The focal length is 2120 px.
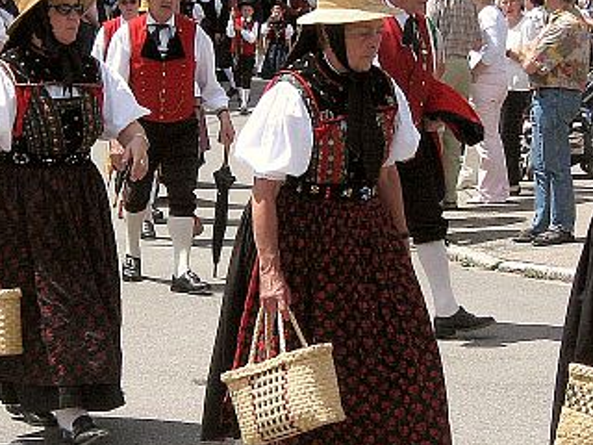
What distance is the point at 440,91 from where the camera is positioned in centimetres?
1022

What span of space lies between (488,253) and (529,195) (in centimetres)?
399

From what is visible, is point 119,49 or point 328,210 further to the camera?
point 119,49

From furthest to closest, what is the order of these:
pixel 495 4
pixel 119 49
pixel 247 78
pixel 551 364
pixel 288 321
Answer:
1. pixel 247 78
2. pixel 495 4
3. pixel 119 49
4. pixel 551 364
5. pixel 288 321

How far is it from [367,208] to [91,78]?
5.13 ft

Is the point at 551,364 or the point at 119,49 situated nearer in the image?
the point at 551,364

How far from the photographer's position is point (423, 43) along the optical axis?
417 inches

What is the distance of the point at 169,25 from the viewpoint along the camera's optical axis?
1250 centimetres

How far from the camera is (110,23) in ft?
46.5

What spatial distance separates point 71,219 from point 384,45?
2488 millimetres

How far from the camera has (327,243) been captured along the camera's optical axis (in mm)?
6914

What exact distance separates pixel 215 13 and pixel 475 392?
22.8 meters

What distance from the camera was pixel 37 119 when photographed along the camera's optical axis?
26.0ft

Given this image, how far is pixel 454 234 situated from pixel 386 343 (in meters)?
8.09

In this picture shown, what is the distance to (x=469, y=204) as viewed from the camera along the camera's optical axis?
16851 millimetres

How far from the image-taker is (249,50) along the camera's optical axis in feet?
109

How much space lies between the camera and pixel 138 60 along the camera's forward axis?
12360mm

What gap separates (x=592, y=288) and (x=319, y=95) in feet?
3.95

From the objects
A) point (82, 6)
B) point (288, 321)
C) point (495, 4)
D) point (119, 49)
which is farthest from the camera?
point (495, 4)

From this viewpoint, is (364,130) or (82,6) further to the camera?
(82,6)

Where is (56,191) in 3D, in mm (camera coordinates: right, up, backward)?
(-904, 115, -7995)

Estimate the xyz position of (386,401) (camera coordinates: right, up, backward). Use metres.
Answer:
(0.29, -0.58, -6.85)

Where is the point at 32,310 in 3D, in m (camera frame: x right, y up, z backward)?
(-0.99, -0.33, -7.95)
